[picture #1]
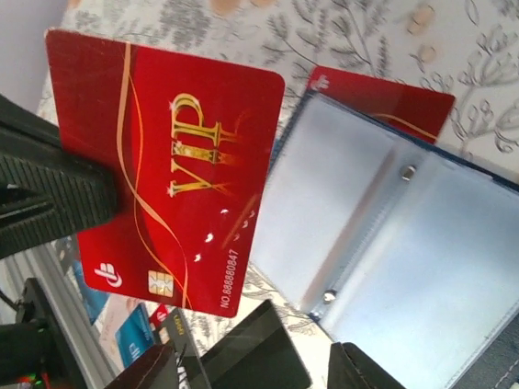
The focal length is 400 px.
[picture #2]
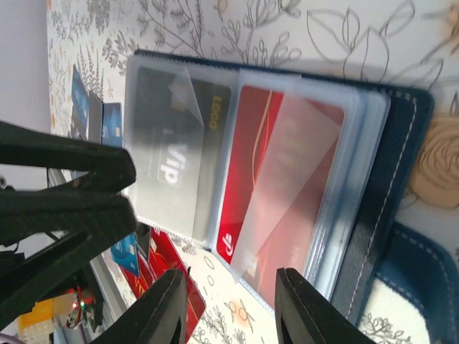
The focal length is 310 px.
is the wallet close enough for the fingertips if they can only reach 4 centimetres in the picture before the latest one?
no
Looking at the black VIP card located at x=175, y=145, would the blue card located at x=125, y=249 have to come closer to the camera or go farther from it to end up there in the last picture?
closer
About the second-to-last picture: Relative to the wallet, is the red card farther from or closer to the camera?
closer
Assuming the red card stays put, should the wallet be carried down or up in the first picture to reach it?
up
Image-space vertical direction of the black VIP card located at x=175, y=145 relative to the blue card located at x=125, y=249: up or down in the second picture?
up
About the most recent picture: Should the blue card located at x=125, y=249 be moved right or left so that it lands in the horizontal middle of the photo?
right
